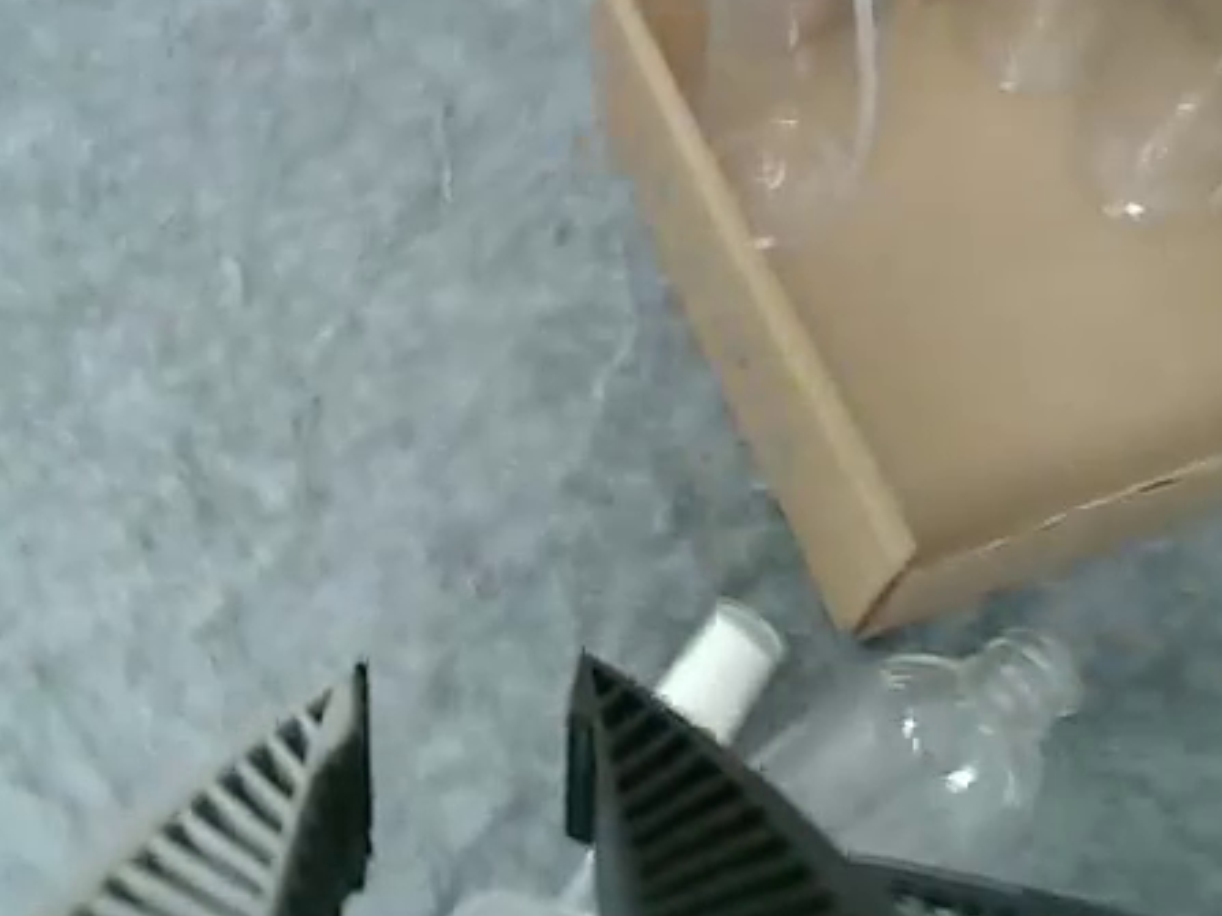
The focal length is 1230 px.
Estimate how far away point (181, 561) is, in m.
0.298
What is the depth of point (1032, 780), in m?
0.258
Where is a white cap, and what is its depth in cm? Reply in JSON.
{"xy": [723, 657], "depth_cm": 26.5}
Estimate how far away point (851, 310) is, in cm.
31.5
